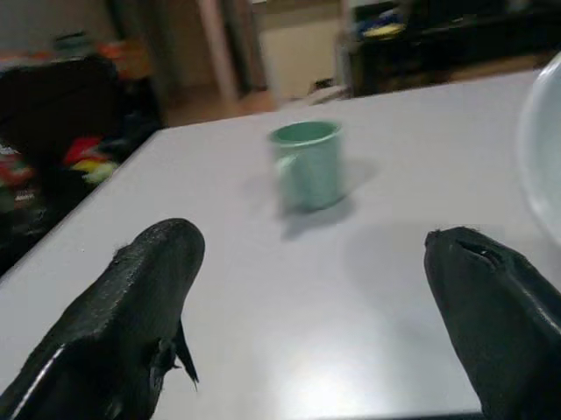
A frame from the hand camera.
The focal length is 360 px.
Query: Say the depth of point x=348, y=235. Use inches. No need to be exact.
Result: 13 inches
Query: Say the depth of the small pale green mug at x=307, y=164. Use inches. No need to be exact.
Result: 14 inches
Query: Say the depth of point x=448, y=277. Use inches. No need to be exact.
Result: 3 inches
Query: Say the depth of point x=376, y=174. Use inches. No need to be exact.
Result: 17 inches
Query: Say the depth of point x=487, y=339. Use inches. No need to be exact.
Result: 3 inches
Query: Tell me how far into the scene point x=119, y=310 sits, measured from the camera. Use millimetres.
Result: 60 millimetres
